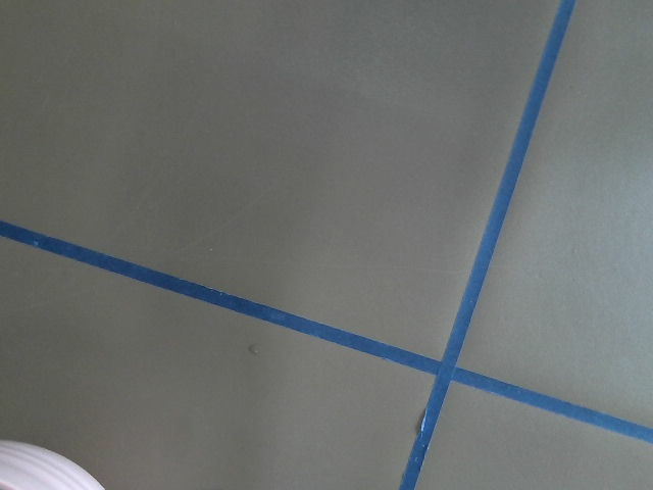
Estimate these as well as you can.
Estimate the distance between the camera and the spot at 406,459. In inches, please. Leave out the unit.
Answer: 12.6
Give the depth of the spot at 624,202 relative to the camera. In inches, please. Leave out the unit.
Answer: 12.7
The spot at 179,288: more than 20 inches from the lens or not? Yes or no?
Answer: No.
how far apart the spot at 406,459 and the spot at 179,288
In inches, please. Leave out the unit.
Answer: 7.6
